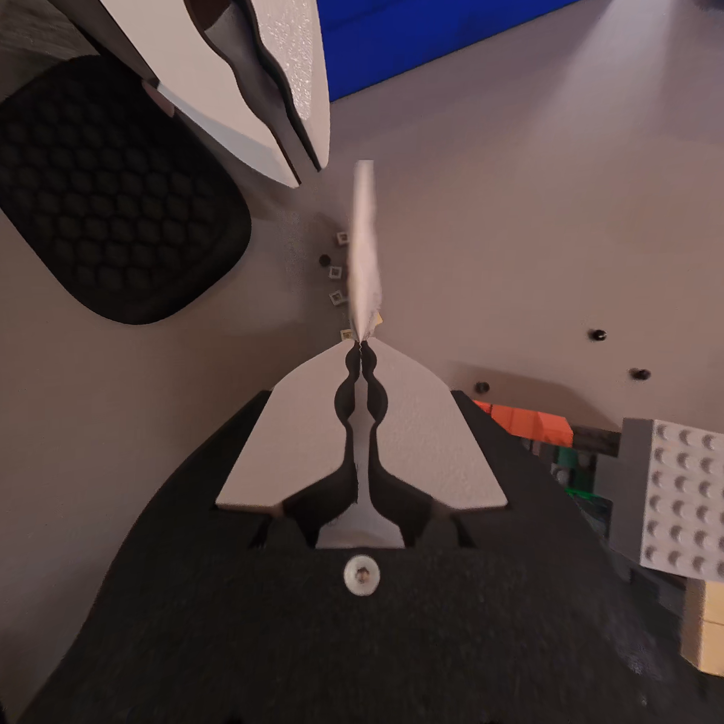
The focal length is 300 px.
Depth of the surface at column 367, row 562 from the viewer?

52 millimeters

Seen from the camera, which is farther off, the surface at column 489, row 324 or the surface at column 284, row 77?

the surface at column 489, row 324

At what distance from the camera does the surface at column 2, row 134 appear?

195 millimeters

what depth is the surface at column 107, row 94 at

200 millimeters

